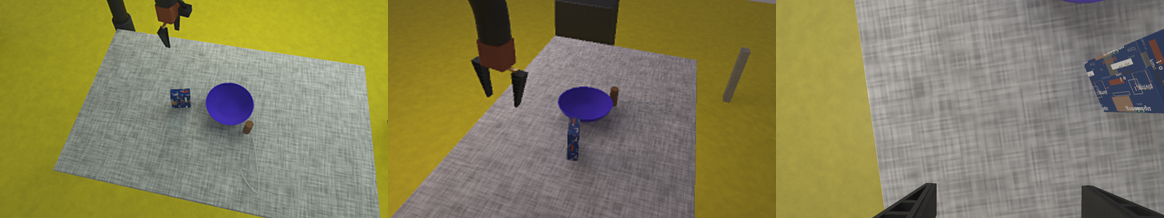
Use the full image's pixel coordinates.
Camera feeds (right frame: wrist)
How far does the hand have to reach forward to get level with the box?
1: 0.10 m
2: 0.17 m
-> 1
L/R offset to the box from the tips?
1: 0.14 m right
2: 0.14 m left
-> 1
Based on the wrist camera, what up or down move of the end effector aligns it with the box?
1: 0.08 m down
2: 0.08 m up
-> 2
